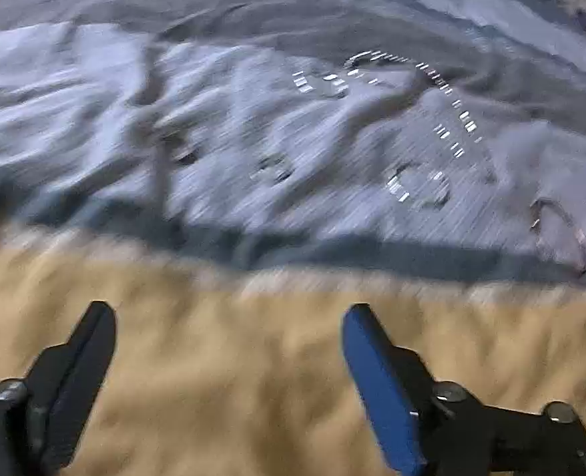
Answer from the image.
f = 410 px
Between the spot at pixel (418, 75) and the spot at pixel (515, 4), what's closest to the camera?
Answer:
Looking at the spot at pixel (418, 75) and the spot at pixel (515, 4), the camera sits closer to the spot at pixel (418, 75).
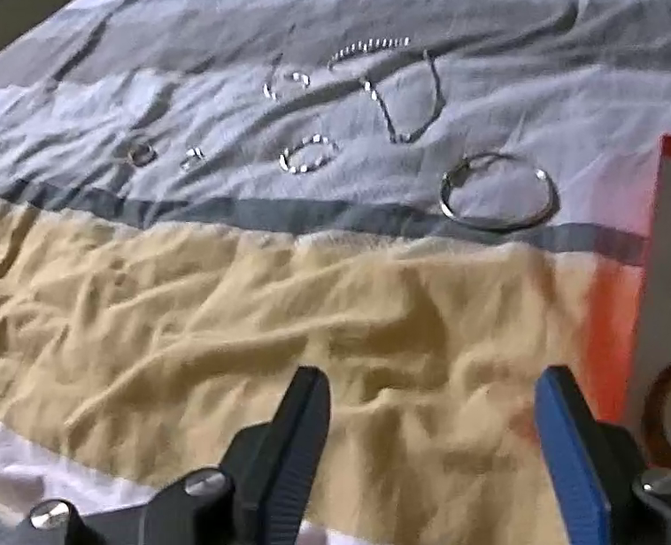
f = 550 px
Between the spot at pixel (265, 233) and the spot at pixel (603, 342), what's closest to the camera?
Answer:
Looking at the spot at pixel (265, 233) and the spot at pixel (603, 342), the camera sits closer to the spot at pixel (603, 342).
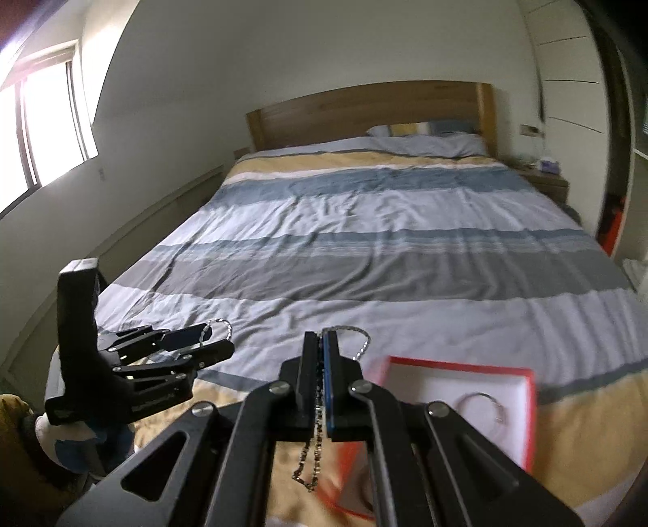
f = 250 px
Between the spot at pixel (242, 230) and the spot at pixel (268, 318), what's closest to the camera?
Answer:
Looking at the spot at pixel (242, 230) and the spot at pixel (268, 318), the camera sits closer to the spot at pixel (268, 318).
